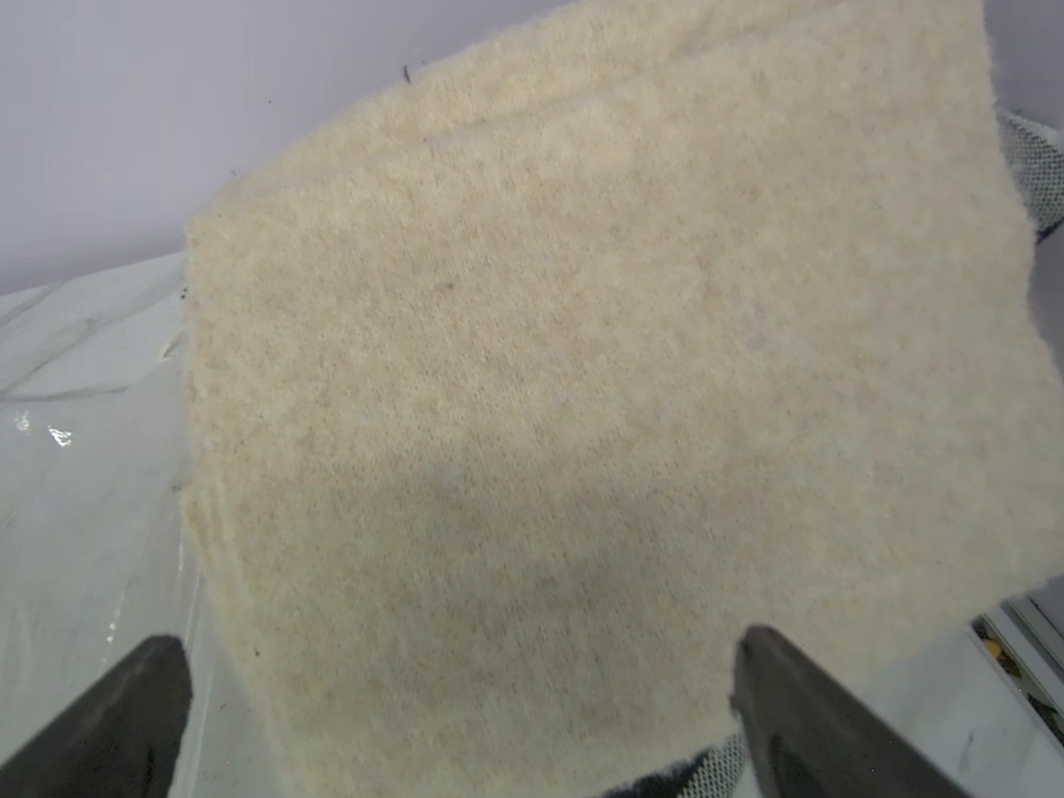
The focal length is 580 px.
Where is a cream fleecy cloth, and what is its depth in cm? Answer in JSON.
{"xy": [620, 384], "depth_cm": 17.8}
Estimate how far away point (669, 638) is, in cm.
17.3
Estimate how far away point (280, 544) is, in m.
0.174
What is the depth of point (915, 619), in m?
0.183
